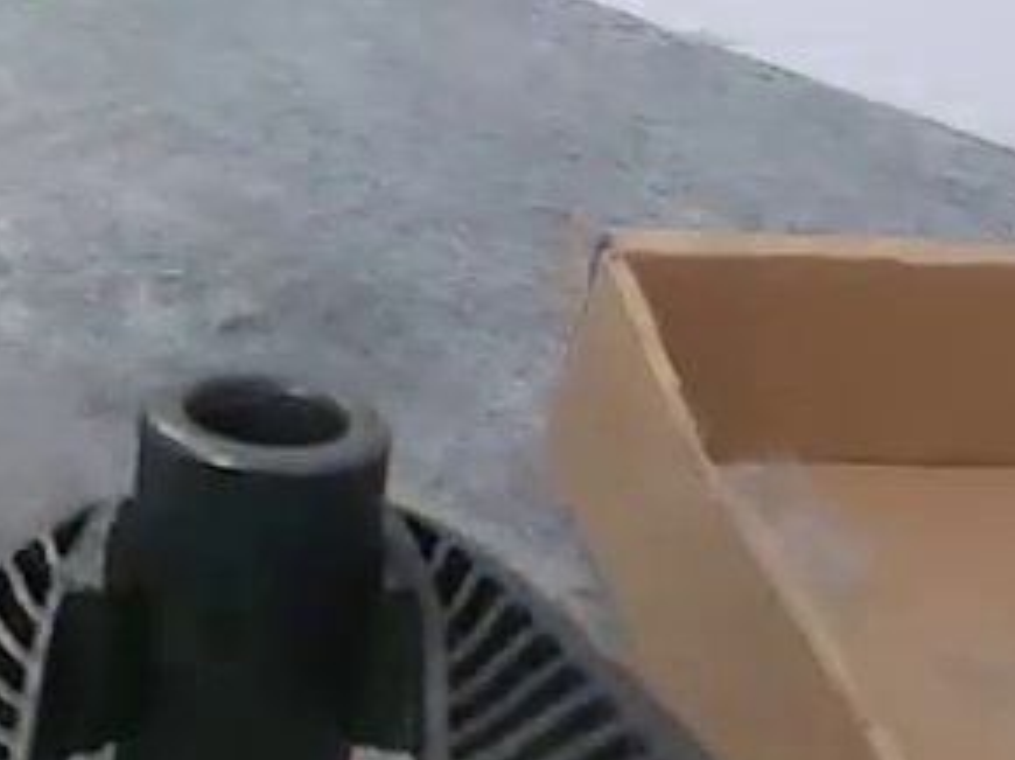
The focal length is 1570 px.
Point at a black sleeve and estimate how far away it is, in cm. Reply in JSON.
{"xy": [250, 667], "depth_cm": 11.1}
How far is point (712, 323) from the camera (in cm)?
23.6
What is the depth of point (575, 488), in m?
0.23
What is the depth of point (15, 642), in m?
0.10
